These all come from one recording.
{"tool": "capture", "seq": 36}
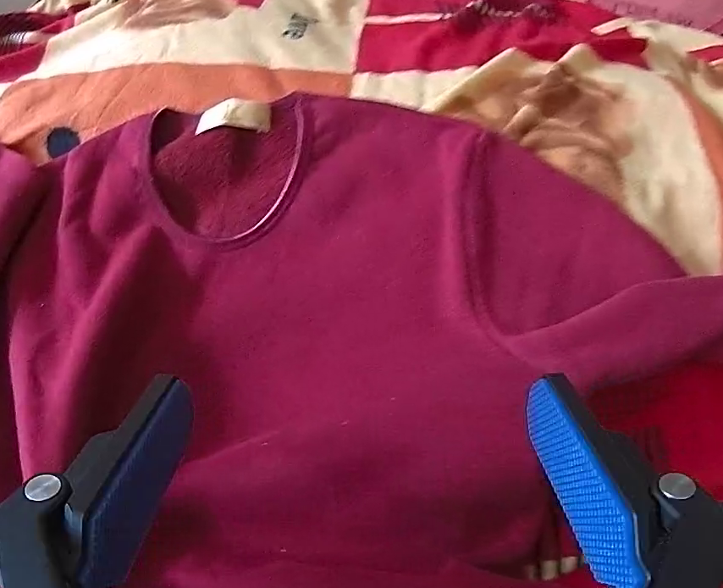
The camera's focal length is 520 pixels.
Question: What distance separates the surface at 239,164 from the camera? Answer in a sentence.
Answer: The range from the camera to the surface at 239,164 is 312 mm.

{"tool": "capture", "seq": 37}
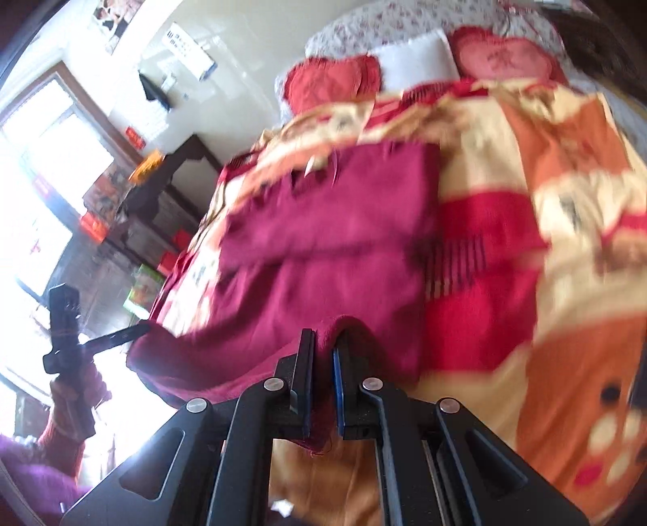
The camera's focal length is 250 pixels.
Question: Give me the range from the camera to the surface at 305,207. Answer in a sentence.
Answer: The estimated depth of the surface at 305,207 from the camera is 385 mm.

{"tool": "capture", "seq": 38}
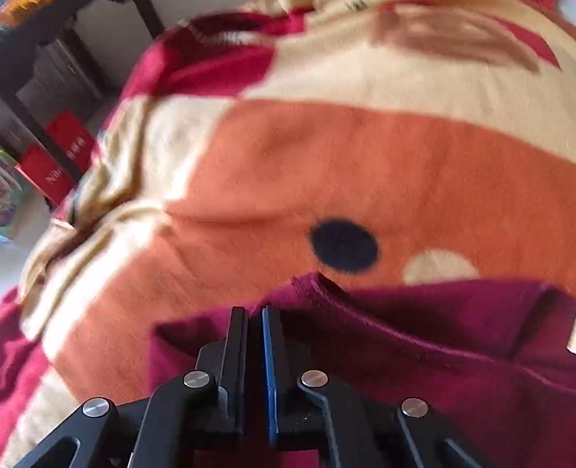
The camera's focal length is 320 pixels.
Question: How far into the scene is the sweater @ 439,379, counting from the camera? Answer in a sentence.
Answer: The estimated depth of the sweater @ 439,379 from the camera is 108 mm.

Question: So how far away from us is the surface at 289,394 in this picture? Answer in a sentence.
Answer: From the viewpoint of this photo, the surface at 289,394 is 73 mm away.

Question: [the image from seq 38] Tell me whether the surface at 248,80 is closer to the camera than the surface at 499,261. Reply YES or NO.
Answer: NO.

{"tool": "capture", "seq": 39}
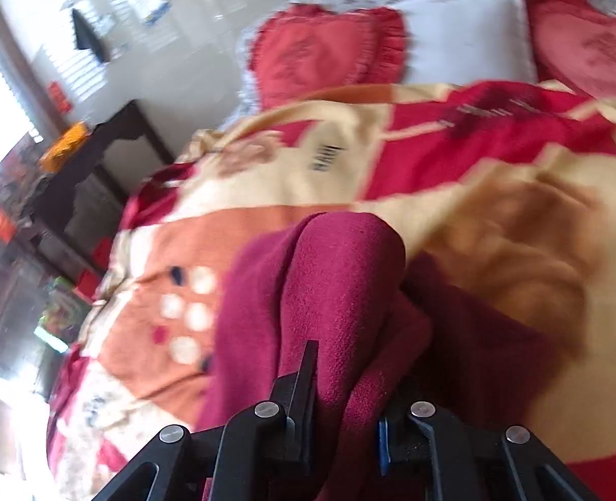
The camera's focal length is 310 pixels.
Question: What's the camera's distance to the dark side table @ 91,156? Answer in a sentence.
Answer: Relative to the camera, the dark side table @ 91,156 sits at a depth of 1242 mm.

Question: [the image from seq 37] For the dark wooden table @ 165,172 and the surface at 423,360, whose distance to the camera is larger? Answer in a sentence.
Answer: Of the dark wooden table @ 165,172 and the surface at 423,360, the more remote from the camera is the dark wooden table @ 165,172.

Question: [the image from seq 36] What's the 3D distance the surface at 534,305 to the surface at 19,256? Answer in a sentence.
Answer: The distance from the surface at 534,305 to the surface at 19,256 is 304 mm.

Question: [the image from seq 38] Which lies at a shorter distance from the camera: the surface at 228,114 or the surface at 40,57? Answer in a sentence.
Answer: Checking the surface at 228,114 against the surface at 40,57, the one with less depth is the surface at 228,114.

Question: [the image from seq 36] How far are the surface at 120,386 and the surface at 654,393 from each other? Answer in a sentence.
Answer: The distance of the surface at 120,386 from the surface at 654,393 is about 269 mm.

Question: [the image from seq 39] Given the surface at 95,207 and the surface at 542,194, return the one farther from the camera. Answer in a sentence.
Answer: Of the surface at 95,207 and the surface at 542,194, the one with the larger depth is the surface at 95,207.

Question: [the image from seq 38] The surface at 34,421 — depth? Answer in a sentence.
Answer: The camera's distance to the surface at 34,421 comes out to 142 mm.

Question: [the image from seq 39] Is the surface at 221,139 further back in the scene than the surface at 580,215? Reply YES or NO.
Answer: YES.

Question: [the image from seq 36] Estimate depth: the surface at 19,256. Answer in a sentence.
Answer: Along the camera's viewing axis, the surface at 19,256 is 274 mm out.

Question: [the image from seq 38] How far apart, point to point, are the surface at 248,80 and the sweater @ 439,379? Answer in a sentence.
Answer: Measured point to point, the surface at 248,80 and the sweater @ 439,379 are 241 mm apart.

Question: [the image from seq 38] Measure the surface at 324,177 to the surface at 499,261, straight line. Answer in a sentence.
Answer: The direct distance between the surface at 324,177 and the surface at 499,261 works out to 96 mm.

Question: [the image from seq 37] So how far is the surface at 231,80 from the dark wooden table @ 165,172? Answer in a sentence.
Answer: The distance of the surface at 231,80 from the dark wooden table @ 165,172 is about 756 mm.

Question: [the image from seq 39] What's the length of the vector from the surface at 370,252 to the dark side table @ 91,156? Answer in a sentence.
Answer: The real-world distance between the surface at 370,252 and the dark side table @ 91,156 is approximately 1668 mm.

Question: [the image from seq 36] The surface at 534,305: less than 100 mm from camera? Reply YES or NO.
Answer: NO.

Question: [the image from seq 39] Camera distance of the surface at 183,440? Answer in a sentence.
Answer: The estimated depth of the surface at 183,440 from the camera is 66 mm.

